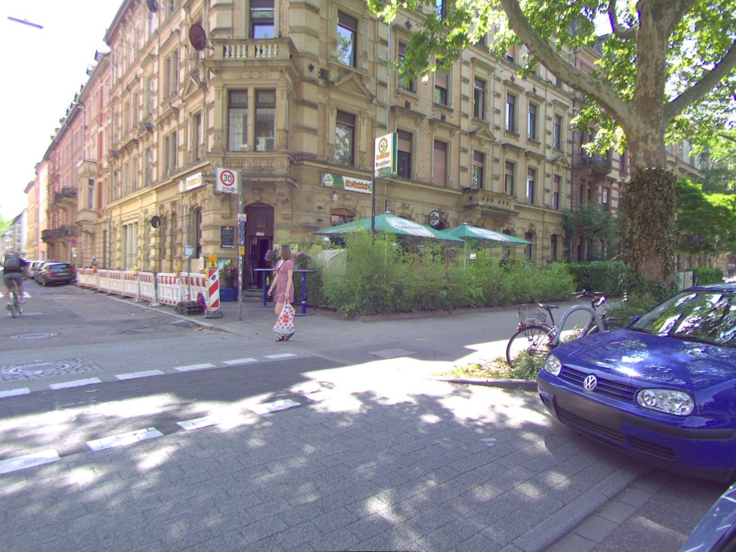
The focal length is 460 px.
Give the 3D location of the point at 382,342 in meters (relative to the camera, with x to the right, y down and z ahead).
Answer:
(0.28, 1.21, 8.64)

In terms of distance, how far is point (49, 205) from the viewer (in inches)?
2288

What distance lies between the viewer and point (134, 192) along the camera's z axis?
25.6 m

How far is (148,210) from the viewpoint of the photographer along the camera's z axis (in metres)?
24.0

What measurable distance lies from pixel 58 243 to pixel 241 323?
5349 centimetres

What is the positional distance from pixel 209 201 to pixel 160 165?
7.28 metres

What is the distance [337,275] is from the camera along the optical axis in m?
12.6

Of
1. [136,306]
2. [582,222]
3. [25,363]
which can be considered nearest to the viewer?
[25,363]

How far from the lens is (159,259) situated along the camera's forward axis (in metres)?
23.2

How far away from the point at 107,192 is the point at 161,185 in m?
13.6

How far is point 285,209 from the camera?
1669 cm

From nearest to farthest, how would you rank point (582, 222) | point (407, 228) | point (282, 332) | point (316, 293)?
point (282, 332), point (316, 293), point (407, 228), point (582, 222)

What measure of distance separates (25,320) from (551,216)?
89.2 ft

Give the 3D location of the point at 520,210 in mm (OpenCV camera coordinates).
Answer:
(8144, -3340, 24224)

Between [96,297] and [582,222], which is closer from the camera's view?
[96,297]

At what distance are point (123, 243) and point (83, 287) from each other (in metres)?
5.21

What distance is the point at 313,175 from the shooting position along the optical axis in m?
17.2

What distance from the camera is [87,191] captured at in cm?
3509

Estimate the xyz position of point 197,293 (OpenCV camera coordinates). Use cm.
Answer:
(-487, 49, 1306)

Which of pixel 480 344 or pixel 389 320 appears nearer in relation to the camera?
pixel 480 344

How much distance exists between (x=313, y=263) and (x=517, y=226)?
54.5ft

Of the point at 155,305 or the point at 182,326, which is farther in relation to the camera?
the point at 155,305

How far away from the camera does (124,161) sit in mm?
28681
